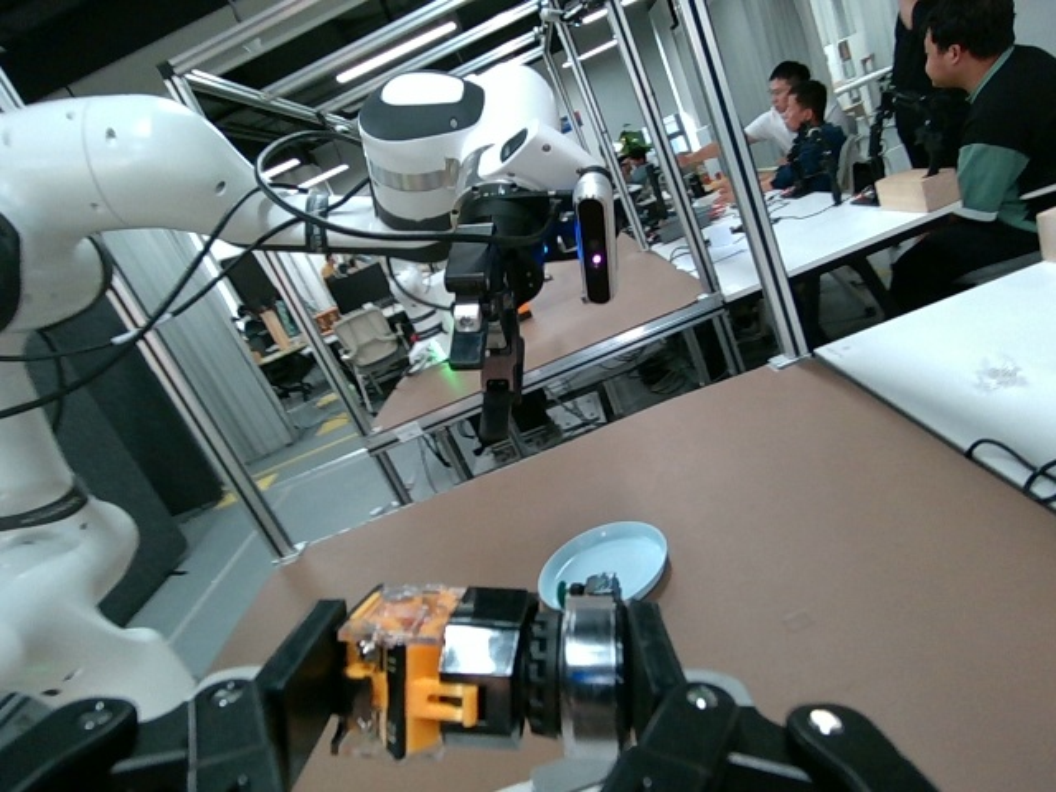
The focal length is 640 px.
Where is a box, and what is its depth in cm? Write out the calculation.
Location: (911, 190)
Endpoints: (879, 199), (957, 183)
Size in pixels = √((957 − 879)² + (199 − 183)²) = 80 px
Real size ≈ 22.6 cm
Distance = focal length × real size / size in pixels = 640 × 22.6 / 80 = 180.8 cm
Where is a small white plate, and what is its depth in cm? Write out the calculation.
Location: (624, 548)
Endpoints: (542, 570), (665, 555)
Size in pixels = √((665 − 542)² + (570 − 555)²) = 124 px
Real size ≈ 17.8 cm
Distance = focal length × real size / size in pixels = 640 × 17.8 / 124 = 91.9 cm
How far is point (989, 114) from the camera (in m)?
1.643
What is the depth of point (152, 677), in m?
0.723
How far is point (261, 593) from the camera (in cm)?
130.6
